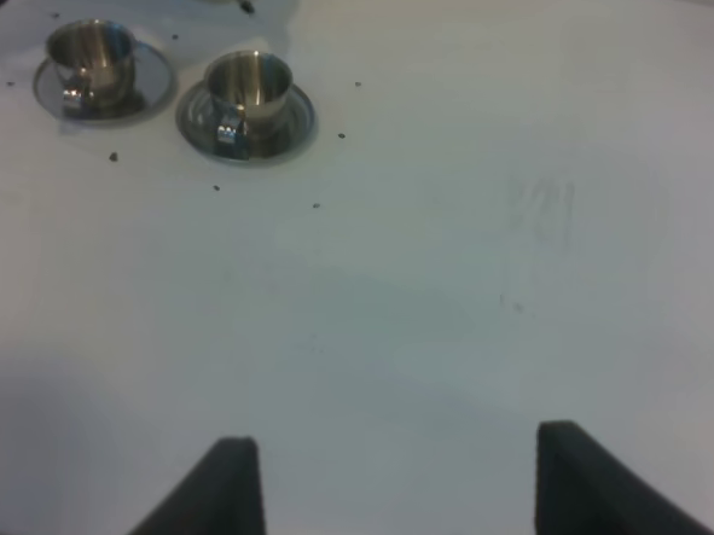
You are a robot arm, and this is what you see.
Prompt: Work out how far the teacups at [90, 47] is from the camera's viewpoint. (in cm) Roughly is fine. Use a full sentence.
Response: The camera is separated from the teacups at [90, 47] by 54 centimeters.

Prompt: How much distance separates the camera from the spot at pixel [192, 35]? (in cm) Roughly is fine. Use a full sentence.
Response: The camera sees the spot at pixel [192, 35] at a depth of 62 centimeters.

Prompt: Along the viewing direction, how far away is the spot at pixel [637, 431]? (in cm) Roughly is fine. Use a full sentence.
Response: Seen from the camera, the spot at pixel [637, 431] lies at a depth of 41 centimeters.

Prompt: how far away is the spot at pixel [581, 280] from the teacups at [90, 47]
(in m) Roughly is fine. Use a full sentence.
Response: The Euclidean distance from the teacups at [90, 47] to the spot at pixel [581, 280] measures 0.38 meters.

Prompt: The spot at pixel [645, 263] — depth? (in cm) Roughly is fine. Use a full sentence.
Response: The range from the camera to the spot at pixel [645, 263] is 49 centimeters.

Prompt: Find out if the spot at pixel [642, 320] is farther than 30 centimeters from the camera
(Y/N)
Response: Y

